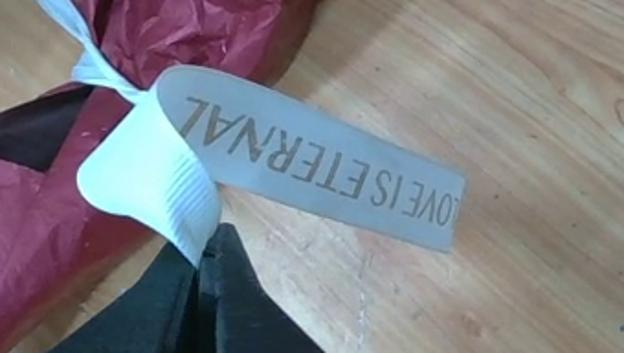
depth at the spot at (419, 118): 322 mm.
which nearer the spot at (382, 46) or the spot at (123, 330): The spot at (123, 330).
the spot at (410, 344) distance from lens: 313 mm.
Euclidean distance the spot at (410, 344) to the spot at (70, 138): 157 mm.
the spot at (311, 295) distance to camera: 329 mm.
